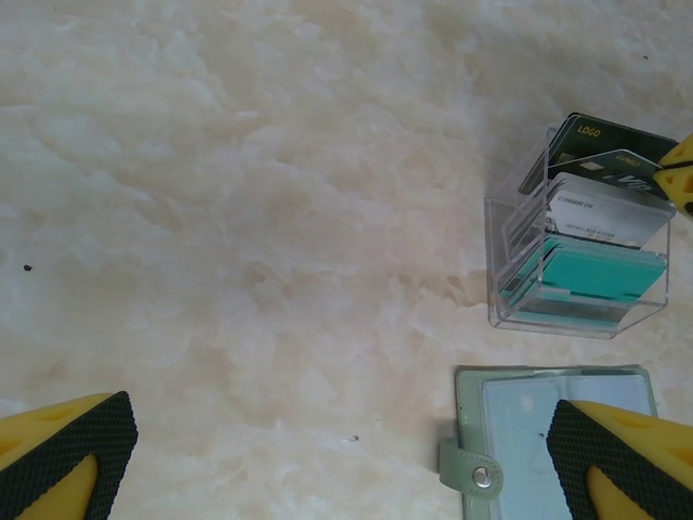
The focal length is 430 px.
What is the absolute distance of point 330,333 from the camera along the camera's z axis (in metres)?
0.26

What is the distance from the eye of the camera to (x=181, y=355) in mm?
230

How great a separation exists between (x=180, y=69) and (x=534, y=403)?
31.3 cm

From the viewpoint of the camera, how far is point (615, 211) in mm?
265

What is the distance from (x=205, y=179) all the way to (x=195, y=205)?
0.02 m

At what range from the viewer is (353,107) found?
300 millimetres

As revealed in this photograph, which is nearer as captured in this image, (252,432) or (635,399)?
(252,432)

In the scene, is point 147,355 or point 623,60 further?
point 623,60

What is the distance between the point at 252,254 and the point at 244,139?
0.08 m

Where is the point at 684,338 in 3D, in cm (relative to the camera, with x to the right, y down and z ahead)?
(27.4, 5.9, 33.4)

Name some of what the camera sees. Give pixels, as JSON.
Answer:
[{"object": "wallet", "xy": [541, 434]}]

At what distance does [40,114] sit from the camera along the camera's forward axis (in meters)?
0.24

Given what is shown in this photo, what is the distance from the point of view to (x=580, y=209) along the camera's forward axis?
26.0cm

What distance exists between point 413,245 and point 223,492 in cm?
18.3

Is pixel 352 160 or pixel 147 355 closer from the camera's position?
pixel 147 355

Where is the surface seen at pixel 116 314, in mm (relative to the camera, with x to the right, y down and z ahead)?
(-119, 27, 226)

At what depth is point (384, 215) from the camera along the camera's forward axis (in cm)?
28.6

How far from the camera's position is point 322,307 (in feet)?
0.85
